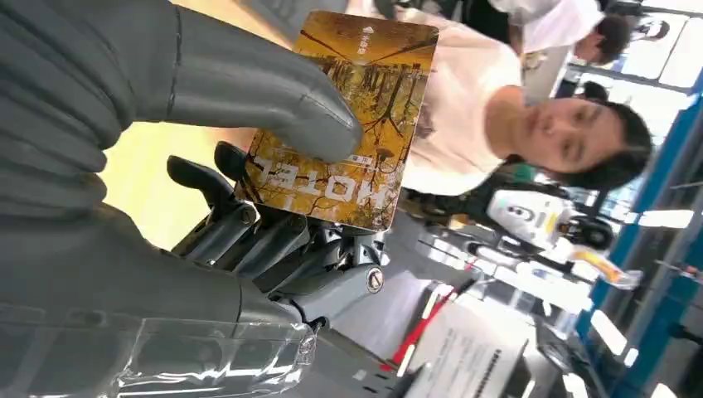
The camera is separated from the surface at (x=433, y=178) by 879 millimeters.
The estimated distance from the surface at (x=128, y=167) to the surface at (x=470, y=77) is 722 millimeters.
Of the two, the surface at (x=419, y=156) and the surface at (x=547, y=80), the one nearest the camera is the surface at (x=419, y=156).
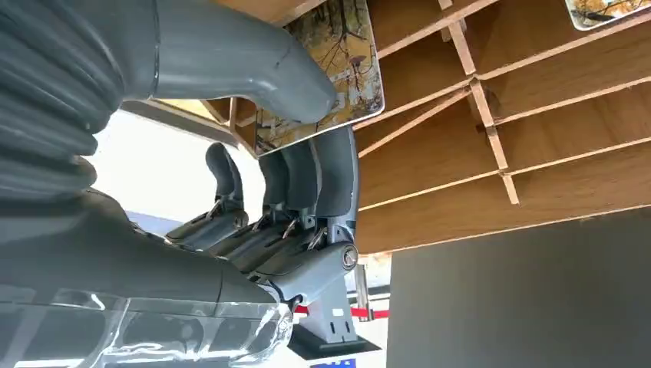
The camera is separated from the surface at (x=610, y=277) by 198 millimeters.
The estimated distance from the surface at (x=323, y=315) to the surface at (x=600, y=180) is 1433 millimeters.
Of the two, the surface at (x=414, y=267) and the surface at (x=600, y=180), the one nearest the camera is the surface at (x=600, y=180).
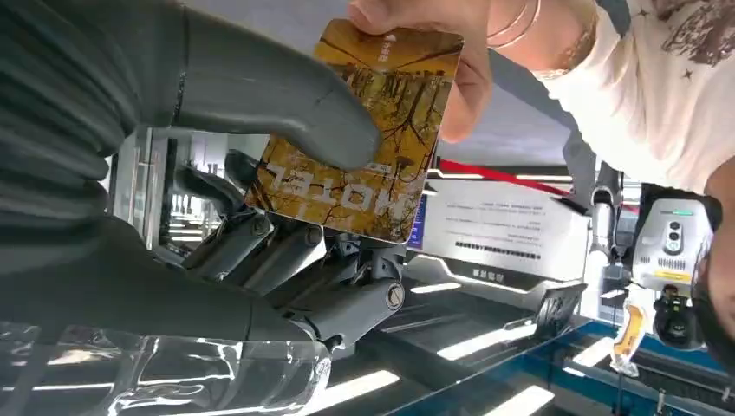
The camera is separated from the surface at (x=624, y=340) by 1532 millimeters.
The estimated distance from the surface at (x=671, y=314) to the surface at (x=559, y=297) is 3291 millimeters.
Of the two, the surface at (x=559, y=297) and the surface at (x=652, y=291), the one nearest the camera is the surface at (x=652, y=291).
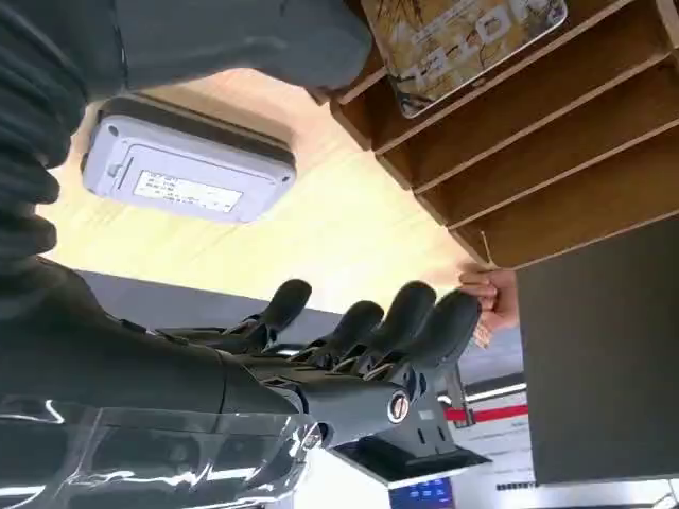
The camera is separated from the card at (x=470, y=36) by 130 millimeters.
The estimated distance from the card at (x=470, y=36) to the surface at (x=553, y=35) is 28 millimeters.
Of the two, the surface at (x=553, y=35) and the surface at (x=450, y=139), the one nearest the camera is the surface at (x=553, y=35).
